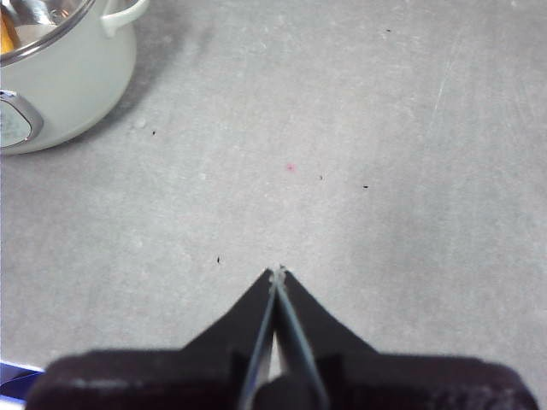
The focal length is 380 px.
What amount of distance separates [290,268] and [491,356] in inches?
8.70

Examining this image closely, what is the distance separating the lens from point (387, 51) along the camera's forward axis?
0.53 metres

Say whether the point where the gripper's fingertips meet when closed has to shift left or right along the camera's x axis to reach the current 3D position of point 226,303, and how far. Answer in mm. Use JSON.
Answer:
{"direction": "left", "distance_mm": 53}

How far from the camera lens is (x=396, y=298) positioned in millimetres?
402

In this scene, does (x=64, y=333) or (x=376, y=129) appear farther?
(x=376, y=129)

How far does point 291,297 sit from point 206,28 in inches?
18.83

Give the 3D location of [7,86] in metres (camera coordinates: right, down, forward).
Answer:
(-0.218, -0.094, 0.308)

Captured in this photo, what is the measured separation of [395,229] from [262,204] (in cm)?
15.0

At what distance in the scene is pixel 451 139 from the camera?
485mm

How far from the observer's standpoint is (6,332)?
34.4 cm

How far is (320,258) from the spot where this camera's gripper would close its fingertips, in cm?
27.9

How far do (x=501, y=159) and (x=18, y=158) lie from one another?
0.56 meters

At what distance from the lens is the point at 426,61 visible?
0.53 meters

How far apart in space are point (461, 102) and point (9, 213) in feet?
1.77

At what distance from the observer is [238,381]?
6.7 cm

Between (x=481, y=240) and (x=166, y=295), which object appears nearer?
(x=166, y=295)

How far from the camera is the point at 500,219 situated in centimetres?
45.0

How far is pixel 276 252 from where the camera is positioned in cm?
40.4

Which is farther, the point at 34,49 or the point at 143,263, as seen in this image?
the point at 143,263

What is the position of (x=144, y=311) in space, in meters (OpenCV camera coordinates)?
(-0.128, 0.102, 0.366)

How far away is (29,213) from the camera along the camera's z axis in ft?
1.26

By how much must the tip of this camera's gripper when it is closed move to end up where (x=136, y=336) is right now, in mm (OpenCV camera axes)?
(-133, 97, 223)

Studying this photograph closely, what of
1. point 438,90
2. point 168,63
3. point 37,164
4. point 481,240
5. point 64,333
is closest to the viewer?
point 64,333

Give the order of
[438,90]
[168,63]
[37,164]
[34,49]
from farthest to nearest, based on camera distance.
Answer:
1. [438,90]
2. [168,63]
3. [37,164]
4. [34,49]

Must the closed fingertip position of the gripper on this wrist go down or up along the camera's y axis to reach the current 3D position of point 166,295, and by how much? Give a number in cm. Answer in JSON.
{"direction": "down", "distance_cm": 6.3}

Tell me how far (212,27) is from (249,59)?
6.7 centimetres

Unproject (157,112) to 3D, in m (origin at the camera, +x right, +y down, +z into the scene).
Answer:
(-0.141, -0.106, 0.446)
